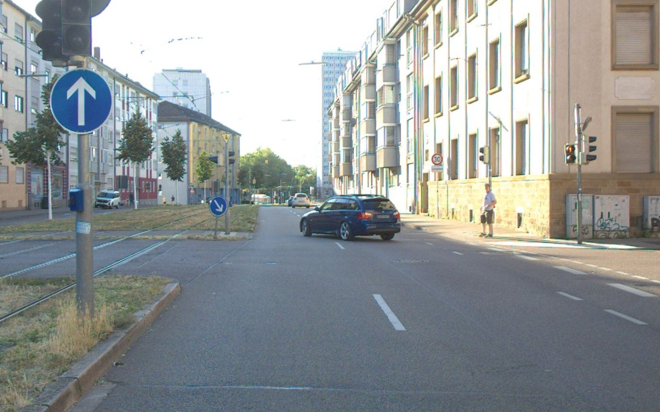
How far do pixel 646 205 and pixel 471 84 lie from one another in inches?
462

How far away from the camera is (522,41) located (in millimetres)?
28942

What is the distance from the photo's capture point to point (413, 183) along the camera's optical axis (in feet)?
154

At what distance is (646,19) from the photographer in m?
25.9

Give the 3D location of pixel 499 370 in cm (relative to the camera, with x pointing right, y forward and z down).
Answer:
(148, 683, 137)

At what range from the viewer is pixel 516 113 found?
29106 mm

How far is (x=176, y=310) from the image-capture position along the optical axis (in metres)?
9.59

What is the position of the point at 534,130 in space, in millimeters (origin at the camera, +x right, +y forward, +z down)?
(7107, 27170, -2521)

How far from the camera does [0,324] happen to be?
8.14 m

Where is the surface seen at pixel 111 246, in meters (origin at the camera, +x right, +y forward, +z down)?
(-5.84, 20.24, 1.04)

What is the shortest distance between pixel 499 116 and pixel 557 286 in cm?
1901

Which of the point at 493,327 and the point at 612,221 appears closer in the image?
the point at 493,327

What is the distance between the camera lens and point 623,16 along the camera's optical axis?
25.9 m

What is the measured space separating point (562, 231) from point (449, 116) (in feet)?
47.6

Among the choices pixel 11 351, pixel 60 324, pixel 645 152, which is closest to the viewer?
pixel 11 351

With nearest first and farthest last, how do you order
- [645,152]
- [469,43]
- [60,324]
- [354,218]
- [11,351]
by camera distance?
1. [11,351]
2. [60,324]
3. [354,218]
4. [645,152]
5. [469,43]

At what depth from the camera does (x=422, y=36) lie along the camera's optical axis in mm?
45426

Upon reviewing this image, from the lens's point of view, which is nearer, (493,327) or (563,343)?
(563,343)

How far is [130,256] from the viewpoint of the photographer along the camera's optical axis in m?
17.3

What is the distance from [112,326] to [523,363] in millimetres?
3917

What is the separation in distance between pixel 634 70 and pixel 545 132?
3395 millimetres

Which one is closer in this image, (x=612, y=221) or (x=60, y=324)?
(x=60, y=324)

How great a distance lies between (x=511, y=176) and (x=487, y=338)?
2178cm
